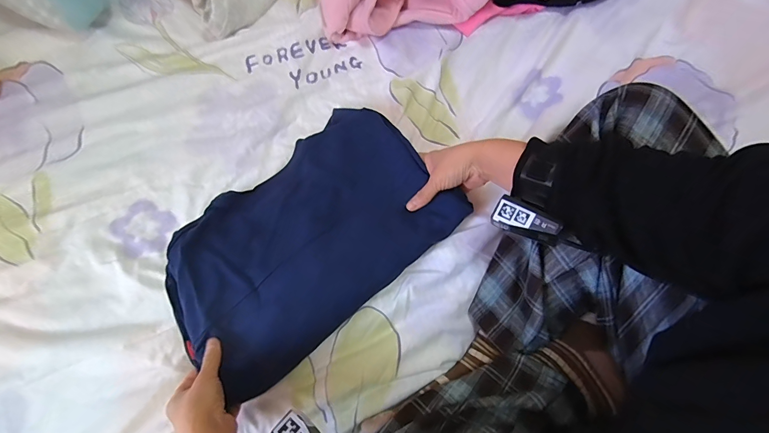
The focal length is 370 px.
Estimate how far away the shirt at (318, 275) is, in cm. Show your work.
Endpoints: (184, 346), (415, 148)
Physical size ≈ 39.5 cm
Size in pixels = √((415 − 184)² + (346 − 148)²) = 304 px
Depth = focal length × physical size / size in pixels = 370 × 39.5 / 304 = 48.1 cm
